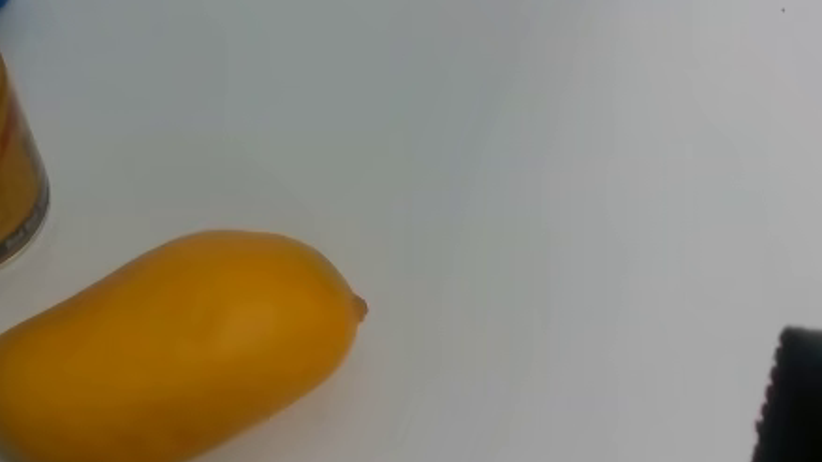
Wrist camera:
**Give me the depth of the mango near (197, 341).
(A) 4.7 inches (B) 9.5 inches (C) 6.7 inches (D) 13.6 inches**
(D) 13.6 inches

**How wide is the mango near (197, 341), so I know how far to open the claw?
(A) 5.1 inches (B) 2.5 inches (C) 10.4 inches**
(B) 2.5 inches

